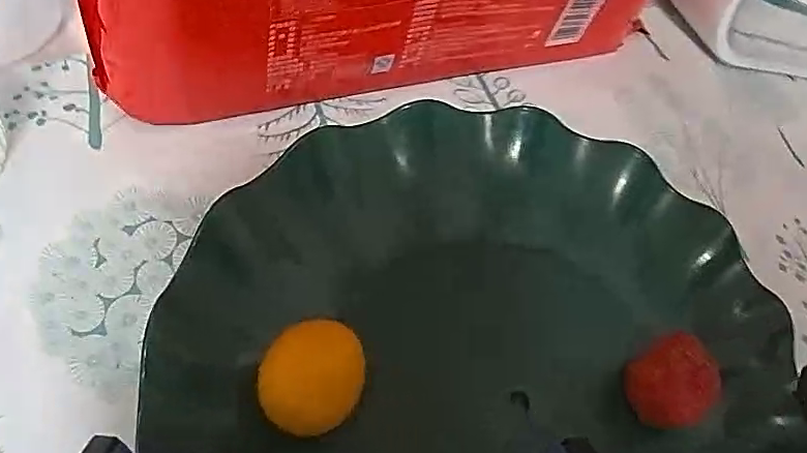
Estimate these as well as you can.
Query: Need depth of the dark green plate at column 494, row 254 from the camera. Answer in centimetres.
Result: 23.3
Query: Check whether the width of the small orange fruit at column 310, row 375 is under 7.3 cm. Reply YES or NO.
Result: YES.
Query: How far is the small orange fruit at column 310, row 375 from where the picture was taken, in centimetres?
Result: 18.1
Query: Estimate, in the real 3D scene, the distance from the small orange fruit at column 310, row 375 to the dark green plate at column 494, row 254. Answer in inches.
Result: 3.6
